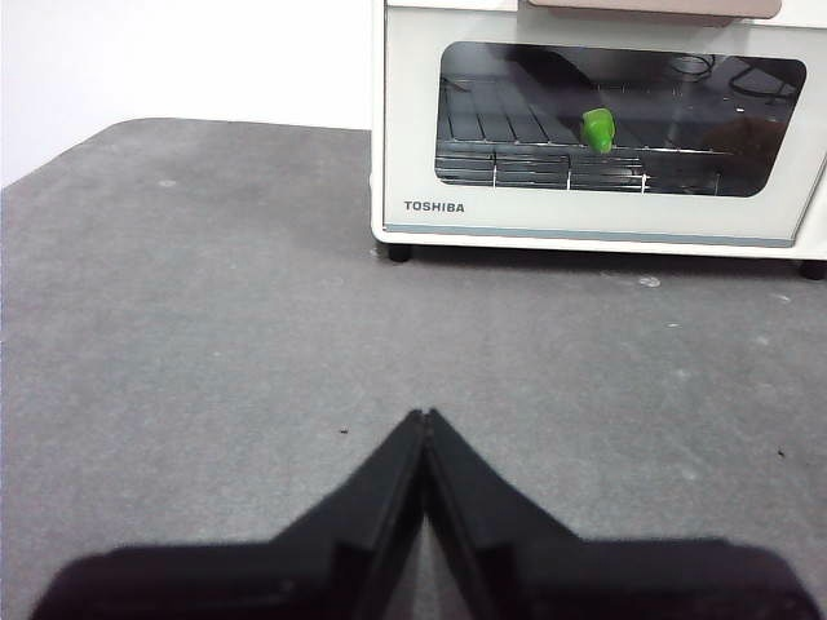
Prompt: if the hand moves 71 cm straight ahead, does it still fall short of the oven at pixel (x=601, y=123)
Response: no

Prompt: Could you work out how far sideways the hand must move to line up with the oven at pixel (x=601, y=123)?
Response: 4.4 in right, approximately.

